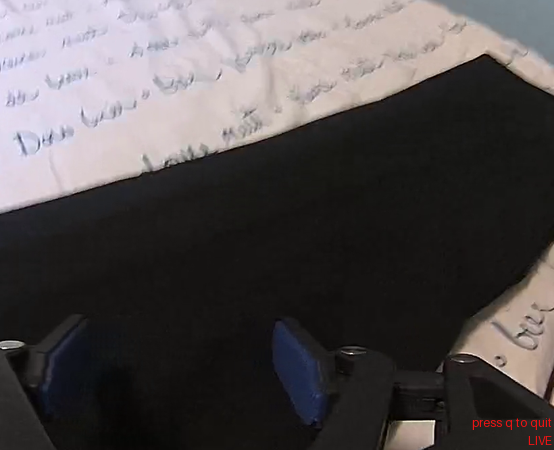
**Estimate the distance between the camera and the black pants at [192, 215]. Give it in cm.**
Around 22.3 cm.

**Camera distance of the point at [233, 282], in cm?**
Around 19.2 cm.

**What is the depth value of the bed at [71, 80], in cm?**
Around 33.8 cm.

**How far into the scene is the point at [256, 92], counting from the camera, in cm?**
Around 33.8 cm.

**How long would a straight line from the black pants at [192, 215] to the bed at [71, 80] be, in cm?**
Around 19.0 cm.

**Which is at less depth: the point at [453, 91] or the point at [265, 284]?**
The point at [265, 284].

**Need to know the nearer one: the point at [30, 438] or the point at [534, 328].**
The point at [30, 438].

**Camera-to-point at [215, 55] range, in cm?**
Around 38.0 cm.

